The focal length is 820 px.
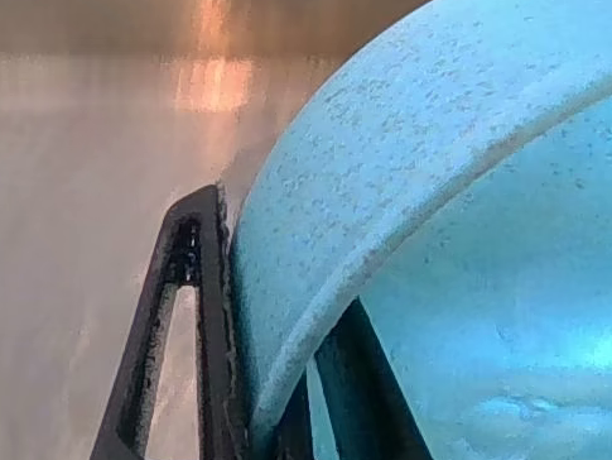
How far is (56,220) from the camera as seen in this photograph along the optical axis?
18.99 inches

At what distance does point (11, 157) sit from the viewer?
481 mm

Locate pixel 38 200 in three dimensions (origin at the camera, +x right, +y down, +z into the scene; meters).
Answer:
(-0.162, -0.018, 0.481)

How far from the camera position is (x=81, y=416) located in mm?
465

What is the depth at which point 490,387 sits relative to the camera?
0.633 feet

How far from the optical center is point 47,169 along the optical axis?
1.593 ft

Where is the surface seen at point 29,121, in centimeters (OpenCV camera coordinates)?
(-17.0, -6.7, 48.7)

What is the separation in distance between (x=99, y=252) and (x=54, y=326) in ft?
0.17

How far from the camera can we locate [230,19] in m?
0.46

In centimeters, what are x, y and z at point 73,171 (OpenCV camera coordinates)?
(-14.2, -3.6, 49.0)

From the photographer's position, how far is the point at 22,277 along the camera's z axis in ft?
1.54

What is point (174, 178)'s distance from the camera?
1.653 ft

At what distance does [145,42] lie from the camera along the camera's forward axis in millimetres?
466
